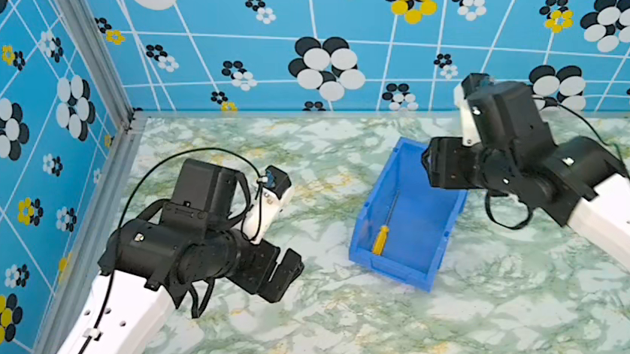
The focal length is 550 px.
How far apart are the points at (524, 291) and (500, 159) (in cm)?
42.6
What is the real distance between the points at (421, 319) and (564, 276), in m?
0.27
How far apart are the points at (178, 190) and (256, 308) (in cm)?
43.3
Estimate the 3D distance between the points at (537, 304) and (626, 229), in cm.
48.6
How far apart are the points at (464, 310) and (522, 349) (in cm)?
10.8
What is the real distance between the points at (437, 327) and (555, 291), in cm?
22.1
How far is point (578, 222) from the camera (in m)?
0.53
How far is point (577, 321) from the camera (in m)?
0.93
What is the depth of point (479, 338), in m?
0.91
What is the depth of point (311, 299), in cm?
95.3
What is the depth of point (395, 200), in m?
1.07
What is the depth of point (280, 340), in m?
0.91
